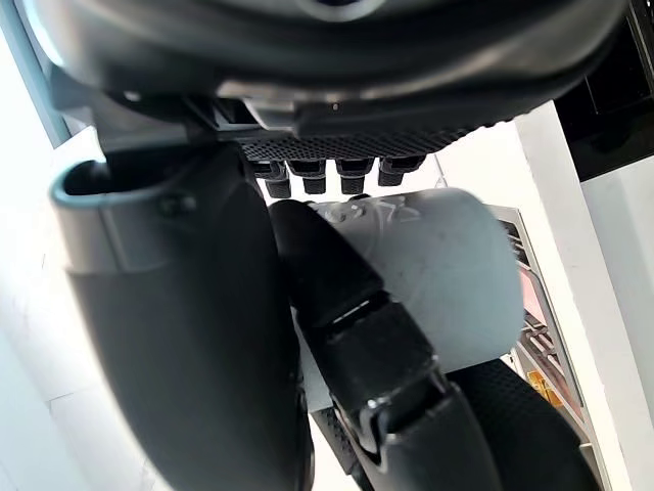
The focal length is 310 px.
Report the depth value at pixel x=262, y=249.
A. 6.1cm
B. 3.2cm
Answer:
A. 6.1cm
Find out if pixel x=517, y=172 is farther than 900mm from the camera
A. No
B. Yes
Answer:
A. No
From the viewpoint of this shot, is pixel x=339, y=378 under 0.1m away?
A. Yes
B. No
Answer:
A. Yes
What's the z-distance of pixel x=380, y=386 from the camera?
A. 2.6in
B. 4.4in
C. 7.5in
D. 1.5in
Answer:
A. 2.6in
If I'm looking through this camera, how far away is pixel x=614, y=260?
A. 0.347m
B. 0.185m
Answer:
A. 0.347m
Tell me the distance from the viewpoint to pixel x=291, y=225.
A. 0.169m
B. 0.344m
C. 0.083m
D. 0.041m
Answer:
C. 0.083m
